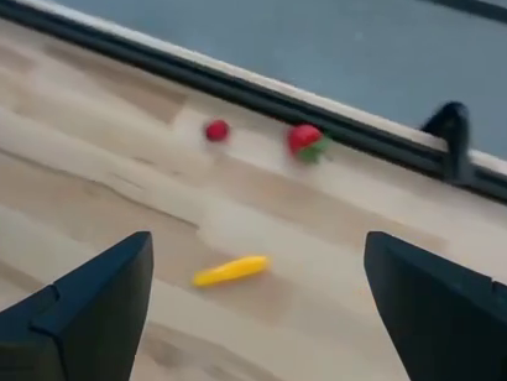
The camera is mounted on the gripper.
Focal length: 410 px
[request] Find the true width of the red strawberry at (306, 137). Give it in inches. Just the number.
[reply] 1.4
